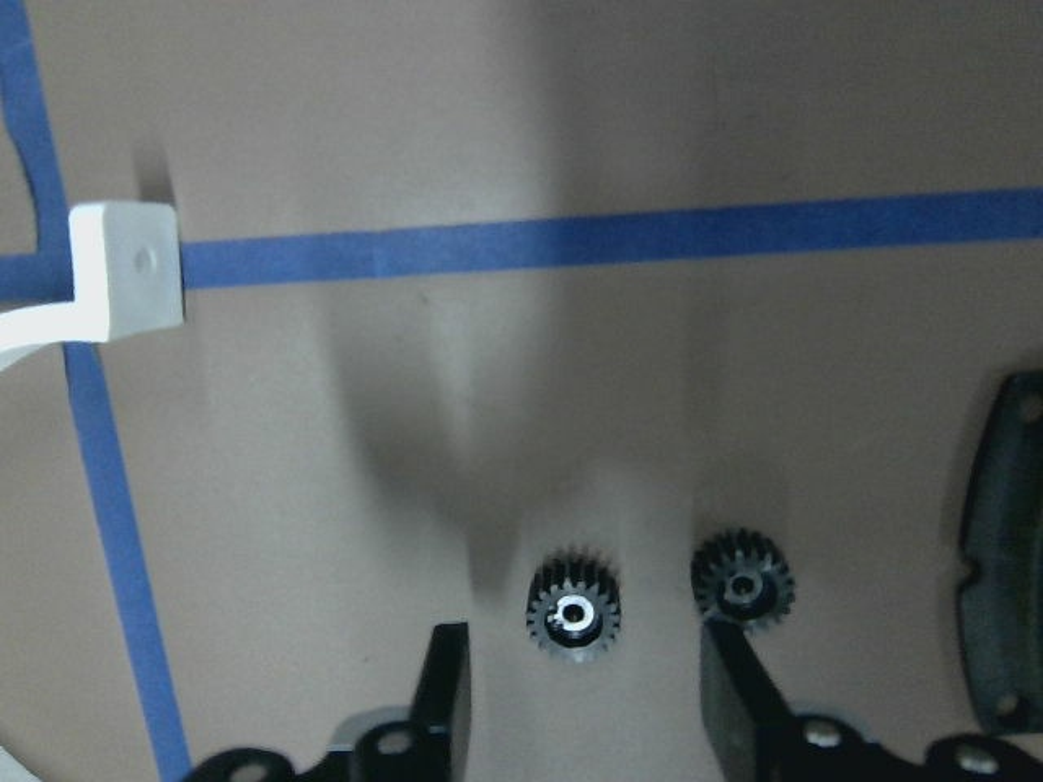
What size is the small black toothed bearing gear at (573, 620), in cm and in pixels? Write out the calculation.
Real size ≈ 2.5 cm
Edge pixels: (573, 556), (573, 660)
Size in the image = 660 - 556 = 104 px
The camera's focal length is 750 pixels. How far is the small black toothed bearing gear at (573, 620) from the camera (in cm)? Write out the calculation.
Depth = focal length * real size / size in the image = 750 * 2.5 / 104 = 18.0 cm
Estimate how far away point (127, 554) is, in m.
0.194
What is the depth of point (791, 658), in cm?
19.6
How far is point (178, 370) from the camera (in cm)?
18.2
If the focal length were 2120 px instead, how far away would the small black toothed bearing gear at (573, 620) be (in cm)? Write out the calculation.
Depth = focal length * real size / size in the image = 2120 * 2.5 / 104 = 51.0 cm
